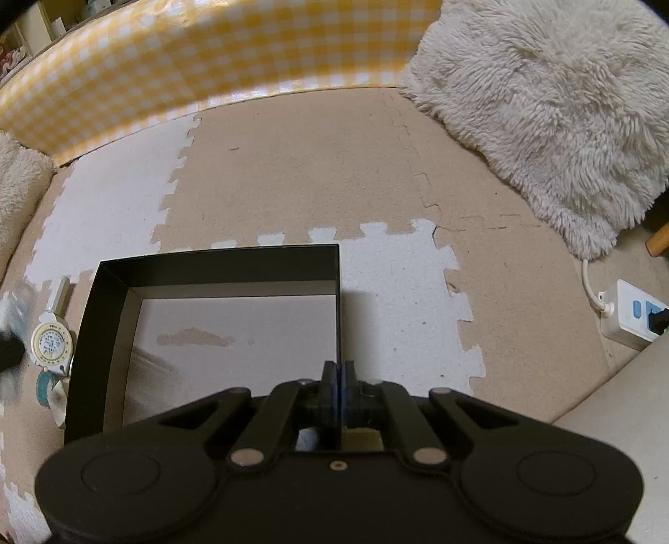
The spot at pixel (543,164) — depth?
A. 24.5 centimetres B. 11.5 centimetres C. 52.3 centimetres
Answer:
A
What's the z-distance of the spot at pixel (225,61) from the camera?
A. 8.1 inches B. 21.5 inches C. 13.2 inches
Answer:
C
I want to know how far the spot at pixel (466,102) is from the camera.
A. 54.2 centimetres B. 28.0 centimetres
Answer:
B
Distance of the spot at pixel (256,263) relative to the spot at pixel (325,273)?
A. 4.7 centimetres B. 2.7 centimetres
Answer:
A
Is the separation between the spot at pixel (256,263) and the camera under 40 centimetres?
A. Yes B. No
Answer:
A
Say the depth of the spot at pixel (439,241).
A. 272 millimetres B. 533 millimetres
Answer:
A
